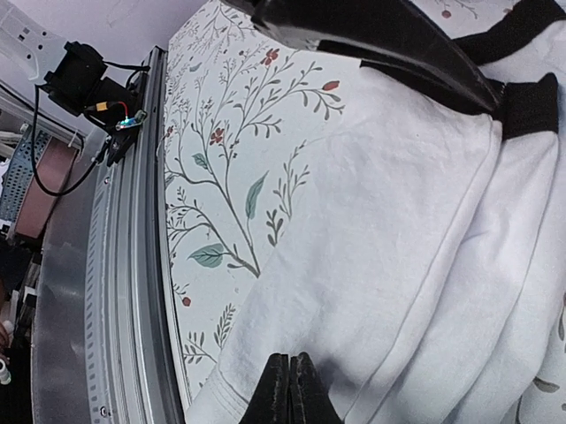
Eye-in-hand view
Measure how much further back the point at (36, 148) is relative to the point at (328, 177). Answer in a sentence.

That's about 42.7 cm.

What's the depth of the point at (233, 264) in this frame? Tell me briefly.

About 16.0 cm from the camera.

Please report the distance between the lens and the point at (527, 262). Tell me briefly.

About 6.8 cm.

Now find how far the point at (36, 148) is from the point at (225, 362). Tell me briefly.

Straight line: 73.7 cm.

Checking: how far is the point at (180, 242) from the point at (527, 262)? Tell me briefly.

19.3 cm

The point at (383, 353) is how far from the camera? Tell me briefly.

Looks like 8.2 cm.

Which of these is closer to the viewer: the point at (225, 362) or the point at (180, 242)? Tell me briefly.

Looks like the point at (225, 362).

